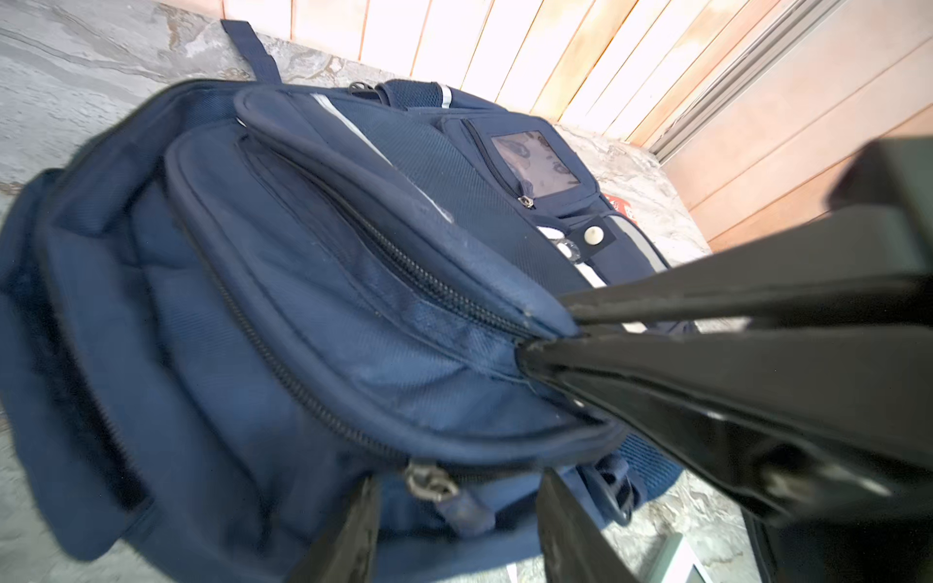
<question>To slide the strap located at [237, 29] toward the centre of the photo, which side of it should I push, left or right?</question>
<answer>left</answer>
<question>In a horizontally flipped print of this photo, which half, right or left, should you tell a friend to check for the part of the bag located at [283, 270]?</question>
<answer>right</answer>
